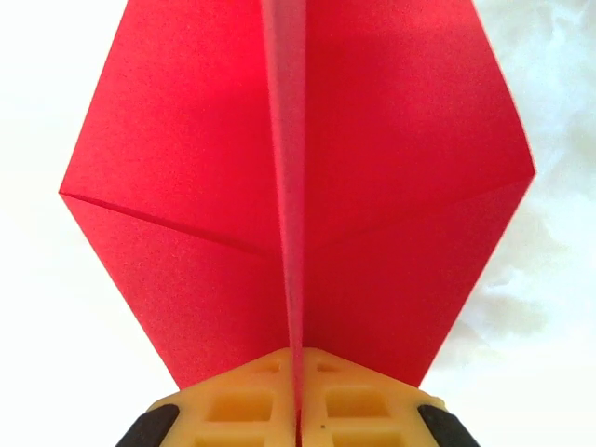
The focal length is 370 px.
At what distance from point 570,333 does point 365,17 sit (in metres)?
0.115

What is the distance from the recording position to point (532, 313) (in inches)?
4.49

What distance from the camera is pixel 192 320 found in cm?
10.5

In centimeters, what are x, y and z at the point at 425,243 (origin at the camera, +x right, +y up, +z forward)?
(3.7, -0.5, 10.6)

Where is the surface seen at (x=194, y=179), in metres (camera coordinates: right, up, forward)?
(-0.029, 0.013, 0.103)

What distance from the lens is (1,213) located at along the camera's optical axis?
0.103 m

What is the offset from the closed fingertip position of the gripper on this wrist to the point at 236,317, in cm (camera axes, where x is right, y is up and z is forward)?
(-1.8, 1.0, 1.2)

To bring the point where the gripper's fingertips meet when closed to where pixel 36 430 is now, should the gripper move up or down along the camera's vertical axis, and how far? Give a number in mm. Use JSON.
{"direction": "down", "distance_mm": 28}

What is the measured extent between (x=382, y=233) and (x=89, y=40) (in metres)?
0.095

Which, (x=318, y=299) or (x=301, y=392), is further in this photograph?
(x=318, y=299)

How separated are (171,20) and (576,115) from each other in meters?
0.118

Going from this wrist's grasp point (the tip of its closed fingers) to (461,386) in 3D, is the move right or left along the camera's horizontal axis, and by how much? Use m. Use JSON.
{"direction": "right", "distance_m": 0.052}

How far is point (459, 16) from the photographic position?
0.100 m

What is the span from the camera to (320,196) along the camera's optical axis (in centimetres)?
10.3

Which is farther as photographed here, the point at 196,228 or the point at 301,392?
the point at 196,228

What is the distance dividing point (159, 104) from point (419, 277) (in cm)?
8.8

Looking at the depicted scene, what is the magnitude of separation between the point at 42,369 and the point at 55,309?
20 millimetres

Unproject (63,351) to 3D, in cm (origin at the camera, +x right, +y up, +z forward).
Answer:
(-7.1, -3.7, 10.9)

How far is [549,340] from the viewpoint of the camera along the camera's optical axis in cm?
11.6

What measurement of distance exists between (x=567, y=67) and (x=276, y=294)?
0.106 metres

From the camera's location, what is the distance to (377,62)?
0.328 ft

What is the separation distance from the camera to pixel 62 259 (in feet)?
0.345

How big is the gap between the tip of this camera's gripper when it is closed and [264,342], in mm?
17

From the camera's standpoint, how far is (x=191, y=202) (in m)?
0.103
